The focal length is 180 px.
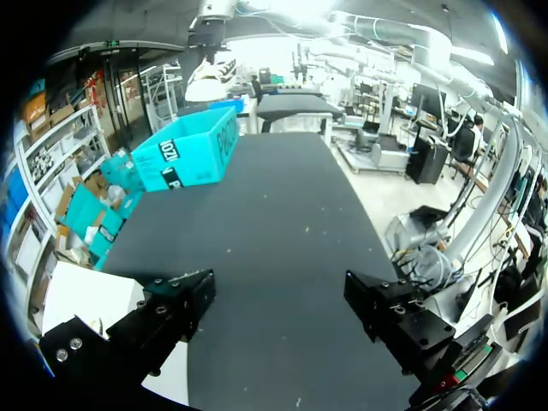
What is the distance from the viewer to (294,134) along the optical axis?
0.792 metres

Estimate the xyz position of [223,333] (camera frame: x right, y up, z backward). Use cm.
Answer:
(-8.5, -18.8, -22.1)

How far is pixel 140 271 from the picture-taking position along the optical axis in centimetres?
29.4

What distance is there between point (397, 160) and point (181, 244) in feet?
7.237

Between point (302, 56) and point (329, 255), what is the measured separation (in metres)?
1.724

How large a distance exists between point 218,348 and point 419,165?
2.369 m

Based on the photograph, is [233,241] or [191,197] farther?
[191,197]

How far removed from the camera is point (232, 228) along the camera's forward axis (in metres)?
0.382

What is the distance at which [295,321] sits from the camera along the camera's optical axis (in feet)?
0.775

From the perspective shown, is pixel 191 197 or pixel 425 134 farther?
pixel 425 134

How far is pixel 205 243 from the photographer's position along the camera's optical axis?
353 mm

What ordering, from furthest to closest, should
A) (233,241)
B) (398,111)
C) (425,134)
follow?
(398,111) → (425,134) → (233,241)

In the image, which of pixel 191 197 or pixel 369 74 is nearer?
pixel 191 197

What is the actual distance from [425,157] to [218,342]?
7.612 ft

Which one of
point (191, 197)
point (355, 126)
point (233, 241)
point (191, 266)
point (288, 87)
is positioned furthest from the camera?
point (288, 87)

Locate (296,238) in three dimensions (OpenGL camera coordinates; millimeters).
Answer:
(35, -55, -356)

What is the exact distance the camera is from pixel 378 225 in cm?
130.6

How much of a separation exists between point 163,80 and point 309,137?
354.0 centimetres

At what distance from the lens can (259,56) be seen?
122.14 inches

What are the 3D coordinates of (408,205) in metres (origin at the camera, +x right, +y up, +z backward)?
(1.280, 0.046, -1.454)

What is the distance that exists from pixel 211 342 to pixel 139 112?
382.3cm

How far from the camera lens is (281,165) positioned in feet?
1.875

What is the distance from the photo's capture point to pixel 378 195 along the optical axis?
1.574m
